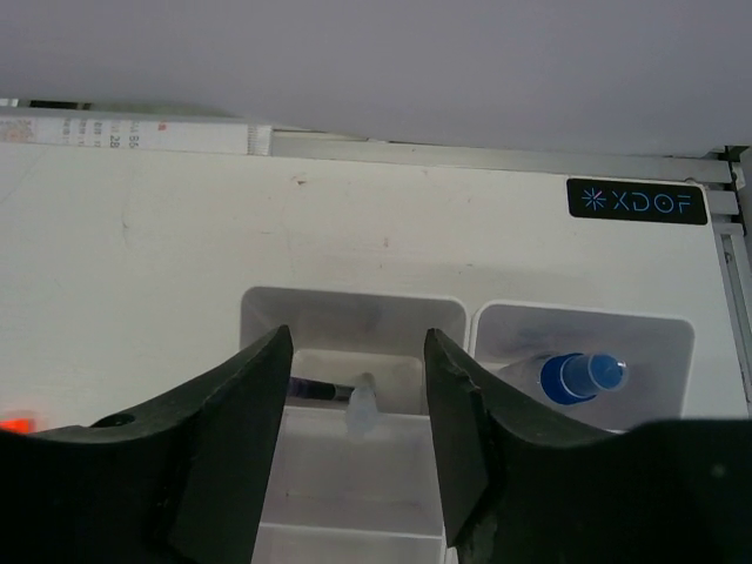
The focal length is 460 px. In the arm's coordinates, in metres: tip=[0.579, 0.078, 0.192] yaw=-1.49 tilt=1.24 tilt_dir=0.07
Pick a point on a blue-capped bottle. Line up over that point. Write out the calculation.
Blue-capped bottle: at (572, 378)
Where the gripper would land: (361, 399)
Gap right in the picture: about 0.093 m
Gap up in the picture: about -0.005 m (as if seen from straight overhead; perspective puts the point's pixel above the landing spot)
Picture right, in the arm's axes = (cos(yaw), sin(yaw)) = (cos(-1.49), sin(-1.49)) = (0.081, -0.997)
Picture up, in the arm's axes = (-sin(yaw), cos(yaw)) = (0.997, 0.081)
Move = gap right * picture right + gap up * picture up = 0.093 * (0.081, -0.997) + (-0.005) * (0.997, 0.081) = (0.003, -0.093) m
Target = tip + move = (0.579, 0.078) + (0.003, -0.093) = (0.582, -0.015) m
Distance to move = sqrt(0.003^2 + (-0.093)^2) = 0.093 m
Lined up to begin with (within 0.02 m)? 0.093 >= 0.02, so no
